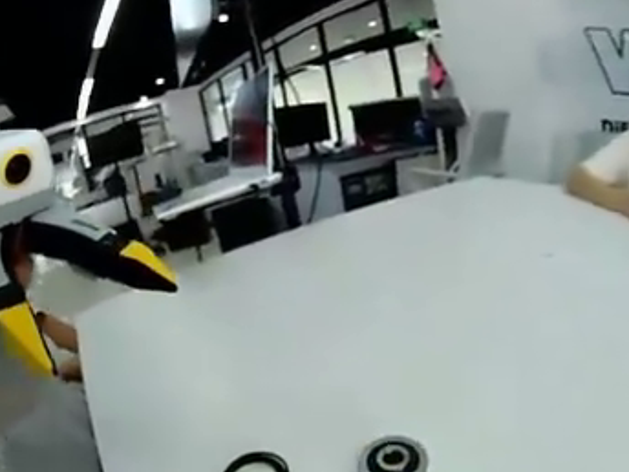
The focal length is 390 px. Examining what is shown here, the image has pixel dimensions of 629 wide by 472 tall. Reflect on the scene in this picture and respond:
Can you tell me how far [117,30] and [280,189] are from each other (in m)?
3.368

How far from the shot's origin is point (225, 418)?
0.276 meters

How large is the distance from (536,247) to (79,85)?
188.36 inches

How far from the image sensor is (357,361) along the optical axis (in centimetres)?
32.9

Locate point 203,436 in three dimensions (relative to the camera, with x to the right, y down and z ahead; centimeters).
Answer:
(-8.4, 15.0, 25.6)

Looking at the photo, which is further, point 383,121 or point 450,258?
point 383,121

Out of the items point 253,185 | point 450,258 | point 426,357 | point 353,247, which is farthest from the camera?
point 253,185

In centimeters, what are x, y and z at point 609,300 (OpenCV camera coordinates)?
(34.6, 5.9, 35.2)

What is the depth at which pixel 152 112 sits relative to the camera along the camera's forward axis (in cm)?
451.7

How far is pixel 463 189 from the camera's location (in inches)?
39.35

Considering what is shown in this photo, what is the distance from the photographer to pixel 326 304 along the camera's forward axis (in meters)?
0.450

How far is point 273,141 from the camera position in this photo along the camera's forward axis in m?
0.767

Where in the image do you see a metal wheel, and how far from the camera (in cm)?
[392,469], 18.7 cm

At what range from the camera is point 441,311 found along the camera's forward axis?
392 mm

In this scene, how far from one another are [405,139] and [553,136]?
3.274ft

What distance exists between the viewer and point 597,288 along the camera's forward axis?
15.17 inches

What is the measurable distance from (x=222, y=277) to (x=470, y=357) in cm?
41.3

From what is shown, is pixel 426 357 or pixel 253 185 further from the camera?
pixel 253 185
